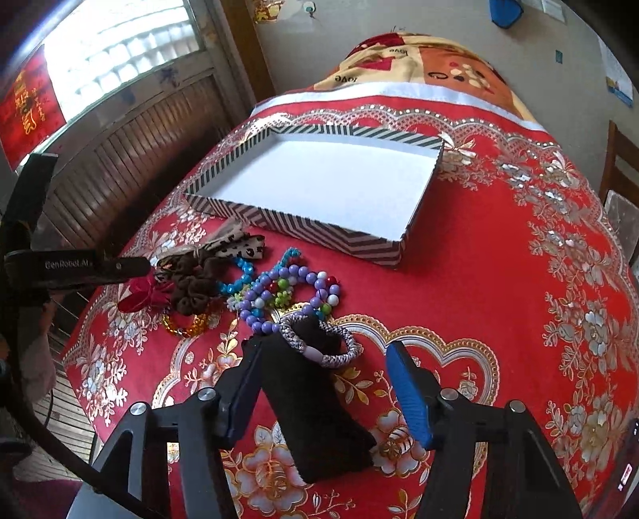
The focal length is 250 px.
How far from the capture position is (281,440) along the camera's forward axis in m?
0.150

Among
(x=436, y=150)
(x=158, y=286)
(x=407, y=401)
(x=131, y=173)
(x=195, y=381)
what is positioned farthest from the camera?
(x=131, y=173)

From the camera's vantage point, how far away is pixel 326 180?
1.014 ft

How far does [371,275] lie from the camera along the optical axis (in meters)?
0.214

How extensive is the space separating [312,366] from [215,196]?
32.7cm

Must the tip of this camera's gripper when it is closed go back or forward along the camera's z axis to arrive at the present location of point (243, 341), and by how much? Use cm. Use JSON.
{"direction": "forward", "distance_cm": 5.9}

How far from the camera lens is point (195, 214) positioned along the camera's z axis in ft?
1.120

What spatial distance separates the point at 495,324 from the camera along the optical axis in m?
0.163

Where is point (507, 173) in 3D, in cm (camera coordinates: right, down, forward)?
(28.2, -16.8, 26.8)

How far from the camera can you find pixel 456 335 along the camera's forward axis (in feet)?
0.548

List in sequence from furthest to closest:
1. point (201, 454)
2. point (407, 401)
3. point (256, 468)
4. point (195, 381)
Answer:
1. point (195, 381)
2. point (256, 468)
3. point (407, 401)
4. point (201, 454)

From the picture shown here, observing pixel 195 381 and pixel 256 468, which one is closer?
pixel 256 468

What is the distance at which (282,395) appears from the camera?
135mm

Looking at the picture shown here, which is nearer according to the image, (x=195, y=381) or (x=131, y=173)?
(x=195, y=381)

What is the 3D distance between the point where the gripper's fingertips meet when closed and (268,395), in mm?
50

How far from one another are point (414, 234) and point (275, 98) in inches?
20.85

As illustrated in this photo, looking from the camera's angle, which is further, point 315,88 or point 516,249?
point 315,88

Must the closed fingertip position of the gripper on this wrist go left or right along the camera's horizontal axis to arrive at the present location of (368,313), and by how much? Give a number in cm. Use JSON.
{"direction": "right", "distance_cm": 3.7}

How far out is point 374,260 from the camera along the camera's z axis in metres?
0.215

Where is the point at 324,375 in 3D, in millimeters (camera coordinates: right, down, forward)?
(2, 57, 145)

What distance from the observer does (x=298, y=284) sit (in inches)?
8.68

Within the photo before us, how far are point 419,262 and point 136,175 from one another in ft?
2.069

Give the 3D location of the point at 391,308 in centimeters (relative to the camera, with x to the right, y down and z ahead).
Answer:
(5.6, 2.0, 19.2)

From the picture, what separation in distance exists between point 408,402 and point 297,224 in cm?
18.8

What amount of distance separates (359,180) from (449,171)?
0.132m

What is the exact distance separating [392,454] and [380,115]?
1.608 ft

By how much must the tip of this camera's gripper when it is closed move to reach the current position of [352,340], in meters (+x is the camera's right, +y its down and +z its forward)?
(0.021, 0.005, 0.044)
